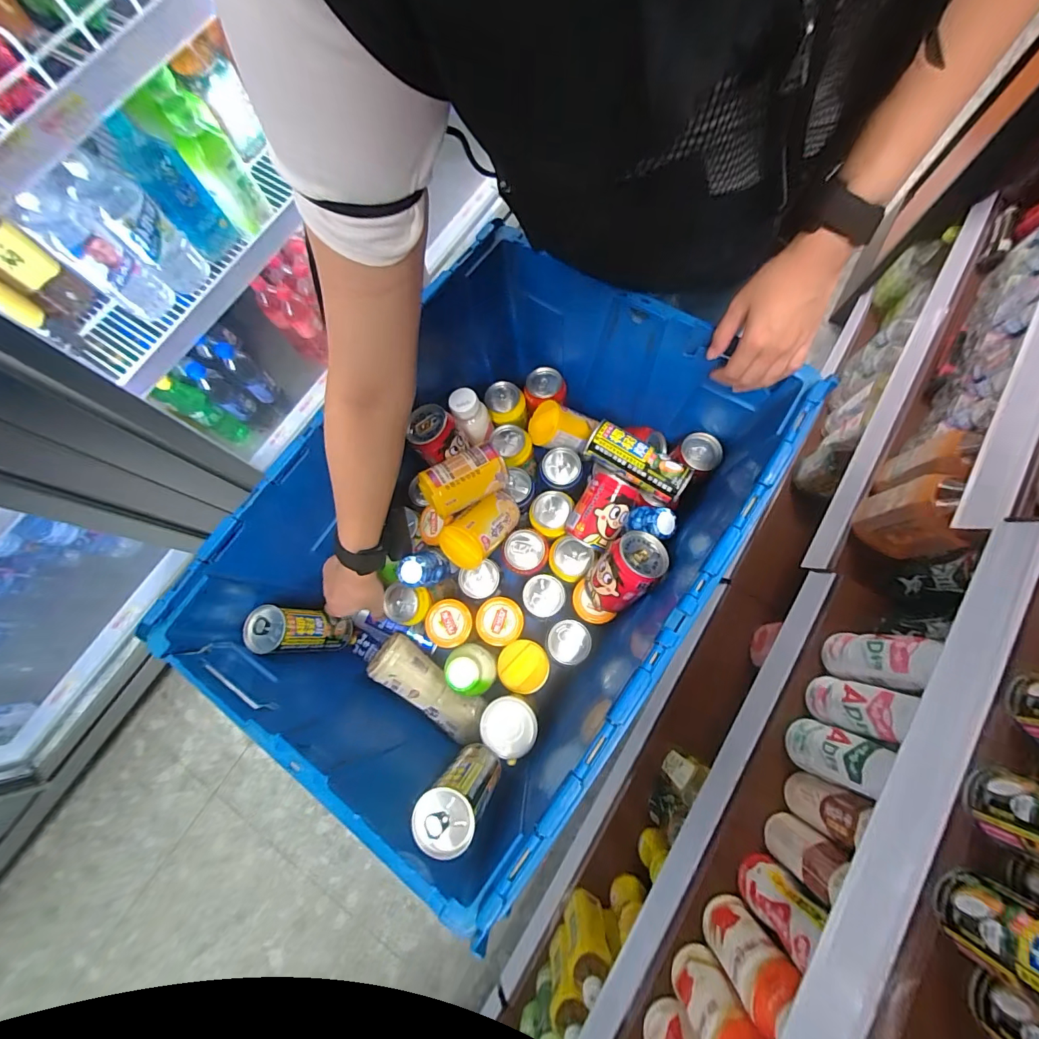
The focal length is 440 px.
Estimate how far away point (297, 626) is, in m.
0.532
